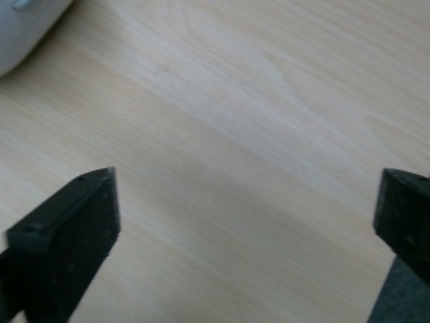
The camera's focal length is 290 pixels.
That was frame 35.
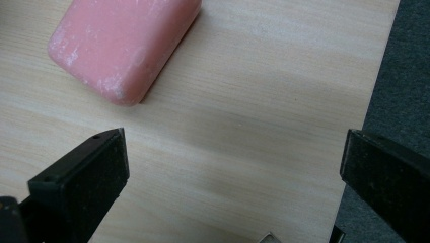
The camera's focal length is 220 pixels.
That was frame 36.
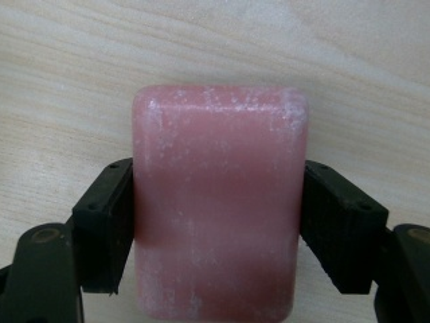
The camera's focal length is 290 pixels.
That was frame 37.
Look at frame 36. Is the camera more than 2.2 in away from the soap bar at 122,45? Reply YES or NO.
YES.
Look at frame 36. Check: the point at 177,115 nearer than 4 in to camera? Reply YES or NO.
NO.
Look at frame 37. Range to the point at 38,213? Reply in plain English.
The point at 38,213 is at a depth of 4.6 in.
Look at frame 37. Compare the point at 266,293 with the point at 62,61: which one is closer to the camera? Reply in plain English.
Out of the point at 266,293 and the point at 62,61, closest to the camera is the point at 266,293.
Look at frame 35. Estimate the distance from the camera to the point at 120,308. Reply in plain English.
The point at 120,308 appears at a camera distance of 7.1 in.
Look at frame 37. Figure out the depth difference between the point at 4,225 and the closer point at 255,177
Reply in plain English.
The depth of the point at 4,225 exceeds that of the point at 255,177 by 1.8 in.
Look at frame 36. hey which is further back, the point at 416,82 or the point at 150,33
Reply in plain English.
When the point at 416,82 and the point at 150,33 are compared by camera distance, the farther is the point at 416,82.
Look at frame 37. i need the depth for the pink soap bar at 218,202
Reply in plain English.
As far as I can tell, the pink soap bar at 218,202 is 2.9 in from the camera.
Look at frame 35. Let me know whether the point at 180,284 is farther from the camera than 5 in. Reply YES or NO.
YES.
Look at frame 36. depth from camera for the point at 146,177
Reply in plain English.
From the lens, the point at 146,177 is about 5.6 in away.
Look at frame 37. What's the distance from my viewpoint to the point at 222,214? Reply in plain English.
The distance between the lens and the point at 222,214 is 2.9 in.
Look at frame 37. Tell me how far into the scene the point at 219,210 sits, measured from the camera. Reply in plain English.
In camera coordinates, the point at 219,210 has a depth of 2.9 in.
